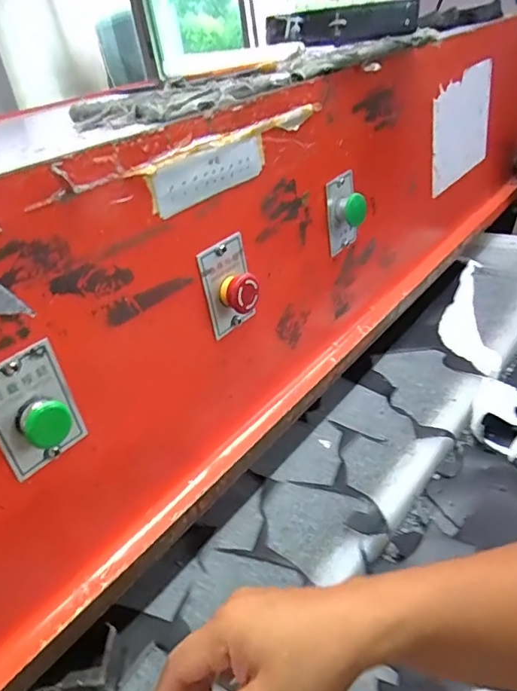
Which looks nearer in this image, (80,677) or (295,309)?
(80,677)

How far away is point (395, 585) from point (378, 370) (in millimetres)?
464

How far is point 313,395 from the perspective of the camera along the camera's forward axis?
61.4cm

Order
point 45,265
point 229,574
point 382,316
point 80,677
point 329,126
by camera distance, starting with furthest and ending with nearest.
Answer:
point 382,316
point 329,126
point 229,574
point 80,677
point 45,265

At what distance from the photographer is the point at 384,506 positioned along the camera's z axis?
548 mm

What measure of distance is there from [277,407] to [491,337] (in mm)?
369

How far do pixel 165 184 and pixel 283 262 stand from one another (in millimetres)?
179

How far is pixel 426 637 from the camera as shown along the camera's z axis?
0.288 metres

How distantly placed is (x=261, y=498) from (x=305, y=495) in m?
0.050

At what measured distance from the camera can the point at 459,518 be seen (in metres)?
0.556

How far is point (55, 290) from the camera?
14.18 inches

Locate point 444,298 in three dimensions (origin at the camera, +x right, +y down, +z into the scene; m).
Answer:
(0.320, -0.082, 0.889)

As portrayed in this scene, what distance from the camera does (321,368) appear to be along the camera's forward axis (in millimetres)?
654

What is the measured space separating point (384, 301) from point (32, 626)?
1.947ft

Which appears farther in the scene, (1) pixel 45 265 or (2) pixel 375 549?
(2) pixel 375 549

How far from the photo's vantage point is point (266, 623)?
0.286 metres

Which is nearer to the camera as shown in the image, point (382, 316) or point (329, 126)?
point (329, 126)

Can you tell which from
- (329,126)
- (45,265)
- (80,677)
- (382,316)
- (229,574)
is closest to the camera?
(45,265)

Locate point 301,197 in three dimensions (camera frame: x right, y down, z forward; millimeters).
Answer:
(46, -159, 551)

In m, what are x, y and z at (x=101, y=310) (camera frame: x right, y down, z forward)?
(-0.120, -0.027, 0.392)

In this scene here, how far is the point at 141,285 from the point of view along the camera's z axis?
0.415 metres

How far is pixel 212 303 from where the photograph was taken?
19.18 inches

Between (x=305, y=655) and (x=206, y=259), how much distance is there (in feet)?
1.048
